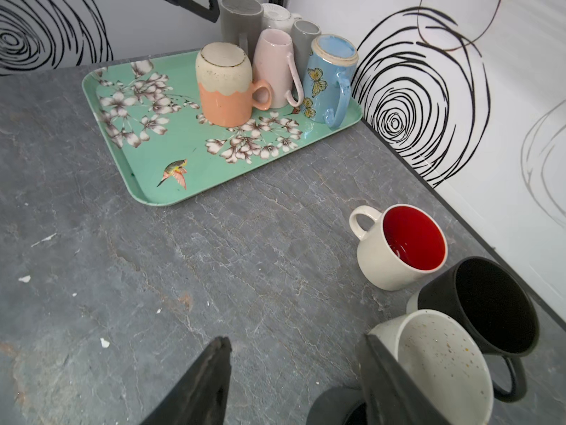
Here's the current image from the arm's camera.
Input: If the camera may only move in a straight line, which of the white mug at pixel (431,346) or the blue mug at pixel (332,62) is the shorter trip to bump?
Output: the white mug
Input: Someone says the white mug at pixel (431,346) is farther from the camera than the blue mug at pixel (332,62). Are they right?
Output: no
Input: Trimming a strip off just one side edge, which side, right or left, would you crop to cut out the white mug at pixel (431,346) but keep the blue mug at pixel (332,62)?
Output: right
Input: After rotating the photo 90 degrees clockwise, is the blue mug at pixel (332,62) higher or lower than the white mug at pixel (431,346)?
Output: higher
